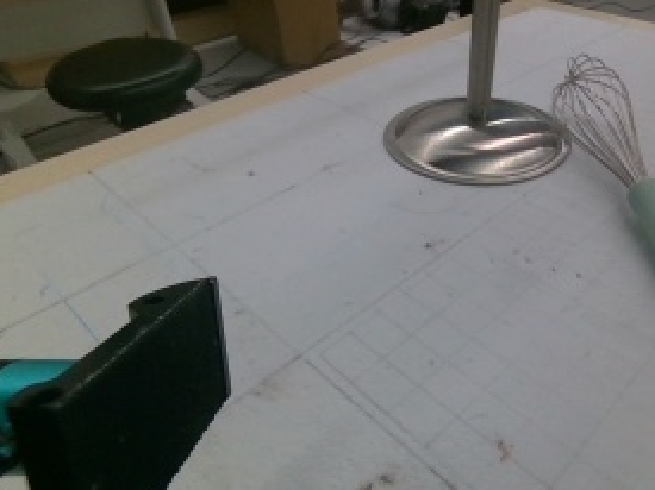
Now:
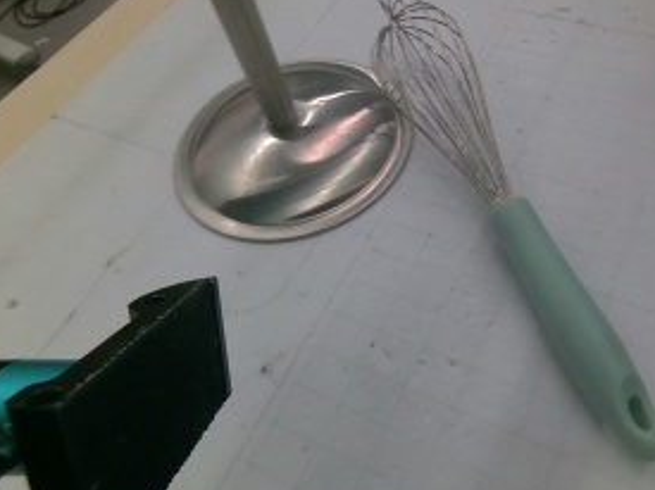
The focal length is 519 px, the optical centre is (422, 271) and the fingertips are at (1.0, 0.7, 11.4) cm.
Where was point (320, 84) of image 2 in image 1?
[505, 111]
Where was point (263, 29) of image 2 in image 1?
[493, 57]
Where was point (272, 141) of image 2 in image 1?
[463, 129]
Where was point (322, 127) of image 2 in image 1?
[503, 132]
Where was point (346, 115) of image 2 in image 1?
[522, 130]
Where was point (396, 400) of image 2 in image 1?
[529, 285]
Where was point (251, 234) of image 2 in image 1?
[434, 174]
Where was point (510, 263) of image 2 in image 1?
[637, 228]
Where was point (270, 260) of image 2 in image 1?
[445, 191]
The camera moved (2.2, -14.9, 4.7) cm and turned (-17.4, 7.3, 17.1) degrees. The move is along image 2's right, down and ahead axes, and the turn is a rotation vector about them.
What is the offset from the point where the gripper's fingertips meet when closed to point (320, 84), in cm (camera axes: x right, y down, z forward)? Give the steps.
Match in image 1: (505, 111)
Lens distortion: small
With the camera's turn undone = (505, 111) rotated by (17.4, -7.3, -17.1) degrees = (362, -93)
Parallax in y = -93 - 84 = -177 px
Pixels from centre = -93 - 271 = -364 px
Depth = (focal length × move down - pixels from centre × move ahead) / parallax = (519 × (-14.9) - (-364) × 4.7) / (-177) = (-7733.1 - (-1710.8)) / (-177) = -6022.3 / (-177) = 34.0 cm
Right of the camera = (x - centre x) × depth / focal length = (320 - 422) × 34.0 / 519 = -6.7 cm
Down from the camera = (y - centre y) × depth / focal length = (84 - 271) × 34.0 / 519 = -12.3 cm
Offset = (right, down, depth) - fingertips = (-6.7, -12.3, 34.0) - (1.0, 0.7, 11.4) = (-7.7, -13.0, 22.6) cm
Between the fingers? no
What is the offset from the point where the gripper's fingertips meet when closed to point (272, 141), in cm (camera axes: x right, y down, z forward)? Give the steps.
Match in image 1: (463, 129)
Lens distortion: small
With the camera's turn undone = (463, 129) rotated by (17.4, -7.3, -17.1) degrees = (322, -57)
Parallax in y = -57 - 141 = -198 px
Pixels from centre = -57 - 271 = -328 px
Depth = (focal length × move down - pixels from centre × move ahead) / parallax = (519 × (-14.9) - (-328) × 4.7) / (-198) = (-7733.1 - (-1541.6)) / (-198) = -6191.5 / (-198) = 31.3 cm
Right of the camera = (x - centre x) × depth / focal length = (272 - 422) × 31.3 / 519 = -9.0 cm
Down from the camera = (y - centre y) × depth / focal length = (141 - 271) × 31.3 / 519 = -7.8 cm
Offset = (right, down, depth) - fingertips = (-9.0, -7.8, 31.3) - (1.0, 0.7, 11.4) = (-10.0, -8.5, 19.9) cm
Between the fingers? no
